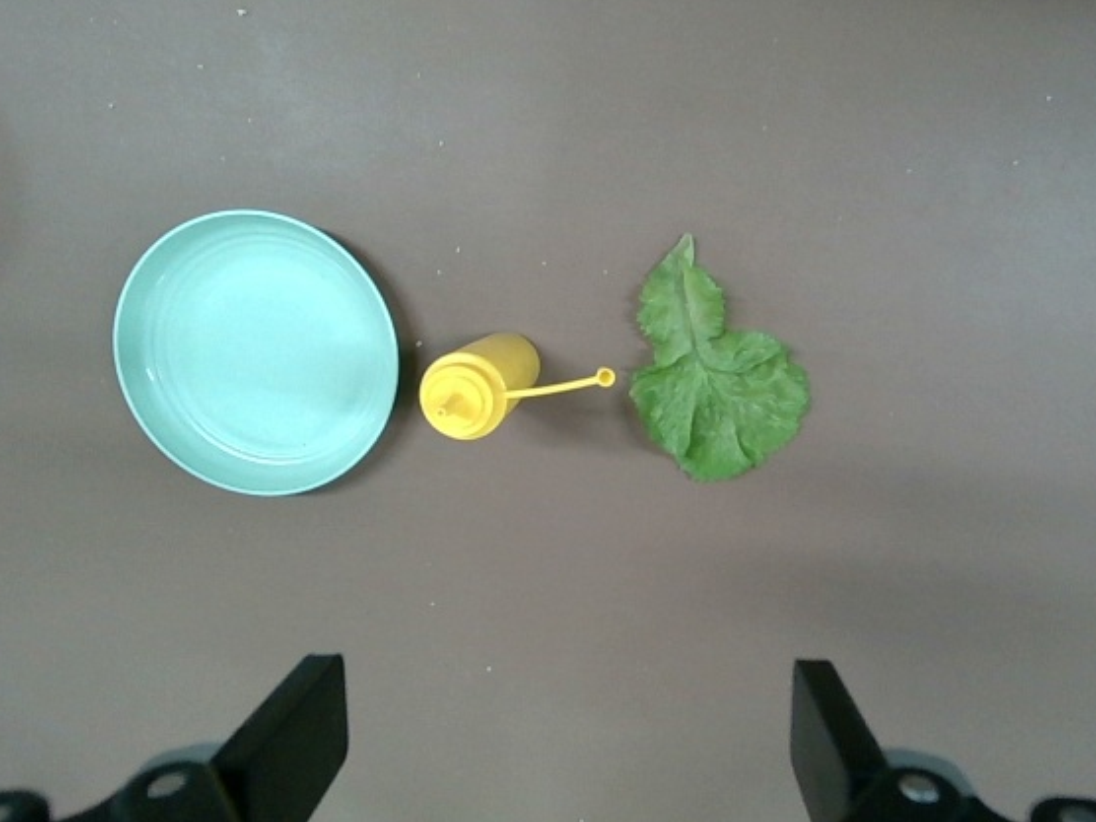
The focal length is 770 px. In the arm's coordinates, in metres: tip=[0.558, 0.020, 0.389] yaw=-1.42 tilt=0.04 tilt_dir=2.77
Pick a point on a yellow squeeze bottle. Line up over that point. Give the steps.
Yellow squeeze bottle: at (474, 385)
Going straight down, the gripper lands at: (617, 400)
Gap right in the picture ≈ -0.070 m
Gap up in the picture ≈ 0.032 m
Picture right, in the arm's axes = (cos(yaw), sin(yaw)) = (cos(-1.42), sin(-1.42)) = (0.150, -0.989)
Picture up, in the arm's axes = (-sin(yaw), cos(yaw)) = (0.989, 0.150)
Move = gap right × picture right + gap up × picture up = -0.070 × (0.150, -0.989) + 0.032 × (0.989, 0.150) = (0.021, 0.074) m
Target = tip + move = (0.558, 0.020) + (0.021, 0.074) = (0.579, 0.094) m
Length of the move = √(0.021² + 0.074²) = 0.077 m
Lined up to begin with (within 0.02 m)? 0.077 ≥ 0.02, so no
